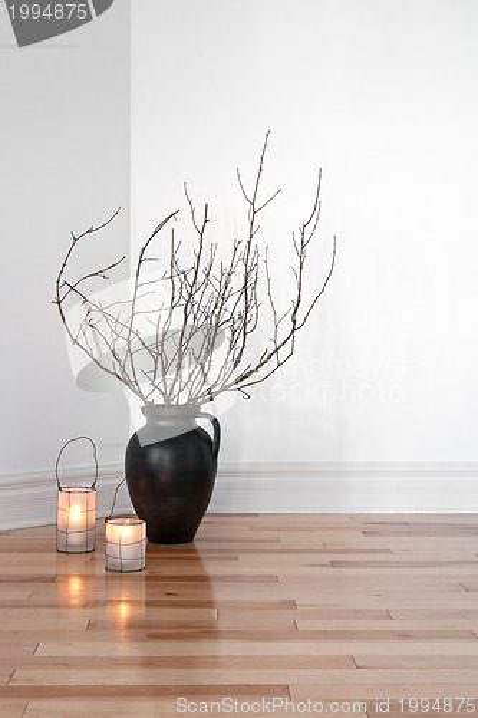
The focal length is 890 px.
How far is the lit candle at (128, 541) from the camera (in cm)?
260.5
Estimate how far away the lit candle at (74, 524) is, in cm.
286.5
